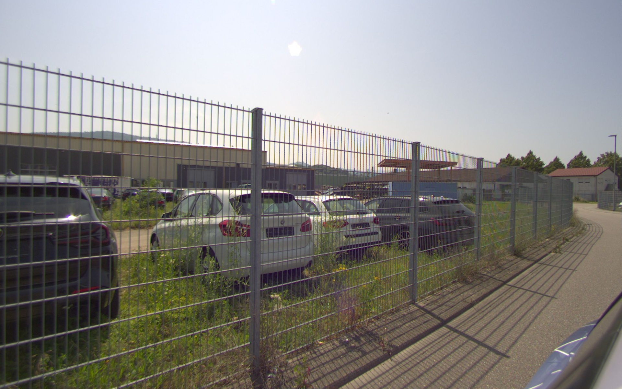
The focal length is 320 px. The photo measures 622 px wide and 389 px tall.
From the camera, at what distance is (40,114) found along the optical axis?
1.72m

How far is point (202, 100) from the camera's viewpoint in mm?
2306

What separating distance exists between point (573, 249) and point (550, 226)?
2.63m

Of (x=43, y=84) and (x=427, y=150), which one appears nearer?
(x=43, y=84)

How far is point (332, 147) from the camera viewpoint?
3204 mm

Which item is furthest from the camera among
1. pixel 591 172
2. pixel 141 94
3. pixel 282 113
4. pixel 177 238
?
pixel 591 172

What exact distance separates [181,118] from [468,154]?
4.90 metres

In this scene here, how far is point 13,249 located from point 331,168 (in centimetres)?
280

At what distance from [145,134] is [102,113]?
26 cm

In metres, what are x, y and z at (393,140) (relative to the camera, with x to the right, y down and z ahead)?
(1.04, -0.58, 3.85)

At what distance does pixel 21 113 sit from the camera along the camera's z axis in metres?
1.64

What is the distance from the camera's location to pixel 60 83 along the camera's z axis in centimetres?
175

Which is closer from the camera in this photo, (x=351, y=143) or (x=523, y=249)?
(x=351, y=143)

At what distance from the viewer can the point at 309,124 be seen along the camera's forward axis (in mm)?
2987

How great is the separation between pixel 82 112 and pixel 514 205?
870cm

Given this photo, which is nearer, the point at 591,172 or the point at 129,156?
the point at 129,156

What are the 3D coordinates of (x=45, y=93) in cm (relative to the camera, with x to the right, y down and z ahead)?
(-138, -49, 170)

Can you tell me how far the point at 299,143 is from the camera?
2871 mm

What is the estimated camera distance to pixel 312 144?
3003 millimetres

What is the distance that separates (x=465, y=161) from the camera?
5.42 m

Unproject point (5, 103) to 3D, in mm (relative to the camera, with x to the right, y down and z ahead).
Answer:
(-1502, -420, 1606)

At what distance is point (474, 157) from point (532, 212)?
16.1ft

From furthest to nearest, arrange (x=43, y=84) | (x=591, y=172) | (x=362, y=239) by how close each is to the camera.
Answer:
(x=591, y=172) > (x=362, y=239) > (x=43, y=84)
